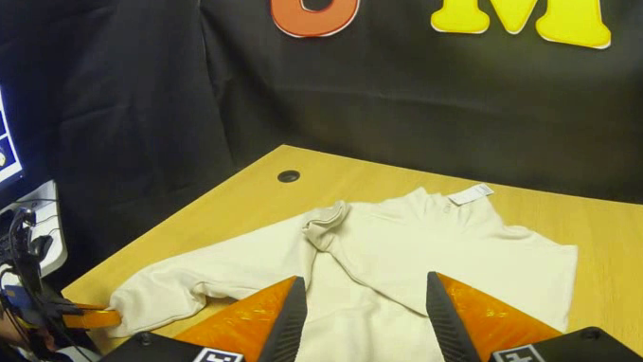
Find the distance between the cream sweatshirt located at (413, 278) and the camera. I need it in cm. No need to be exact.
Approximately 40 centimetres.
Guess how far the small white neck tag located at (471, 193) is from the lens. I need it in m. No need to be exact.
I'd estimate 0.57 metres.
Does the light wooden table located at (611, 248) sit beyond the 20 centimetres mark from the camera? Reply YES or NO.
YES
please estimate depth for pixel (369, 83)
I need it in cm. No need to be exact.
Roughly 67 centimetres from the viewpoint.
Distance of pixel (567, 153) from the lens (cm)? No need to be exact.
Close to 48 centimetres.
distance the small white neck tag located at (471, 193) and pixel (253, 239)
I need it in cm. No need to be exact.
approx 44 centimetres
